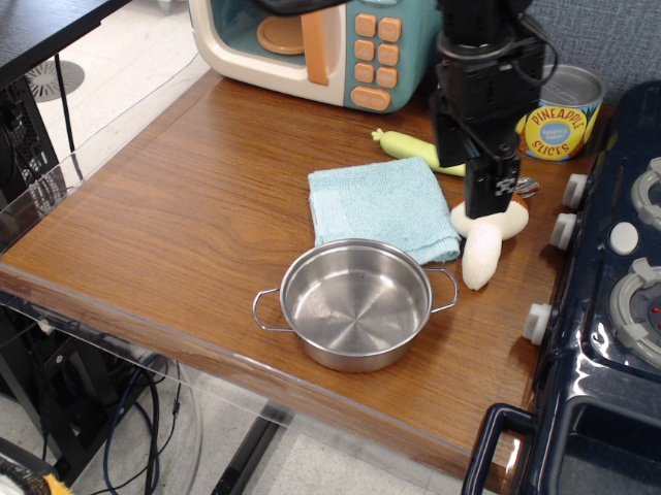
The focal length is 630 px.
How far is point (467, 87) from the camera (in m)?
0.341
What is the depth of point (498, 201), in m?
0.383
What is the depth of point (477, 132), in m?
0.349
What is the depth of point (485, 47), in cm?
32.3
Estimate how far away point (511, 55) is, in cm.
33.3
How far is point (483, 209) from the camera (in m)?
0.386
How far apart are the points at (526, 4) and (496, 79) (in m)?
0.040
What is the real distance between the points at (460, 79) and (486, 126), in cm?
3.0
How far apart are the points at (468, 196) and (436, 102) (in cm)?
6.8
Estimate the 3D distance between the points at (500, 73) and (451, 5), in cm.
4.7
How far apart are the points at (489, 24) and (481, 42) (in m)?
0.011
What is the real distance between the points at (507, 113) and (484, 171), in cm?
3.7
